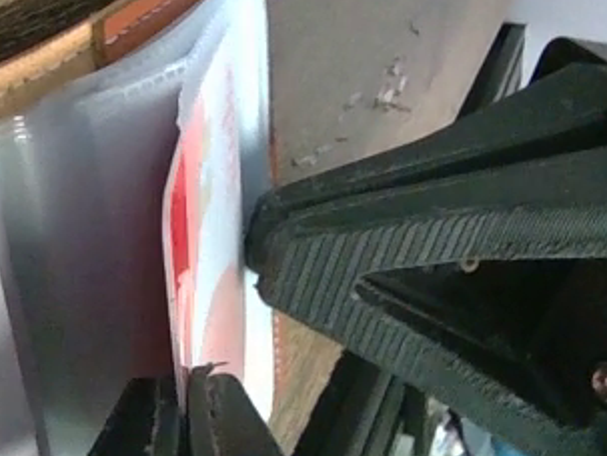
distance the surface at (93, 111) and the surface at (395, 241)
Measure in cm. 5.6
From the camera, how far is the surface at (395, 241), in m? 0.126
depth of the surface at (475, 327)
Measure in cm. 15.7
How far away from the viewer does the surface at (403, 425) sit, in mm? 357
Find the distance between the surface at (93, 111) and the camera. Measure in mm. 88
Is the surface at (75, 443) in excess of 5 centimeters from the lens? yep
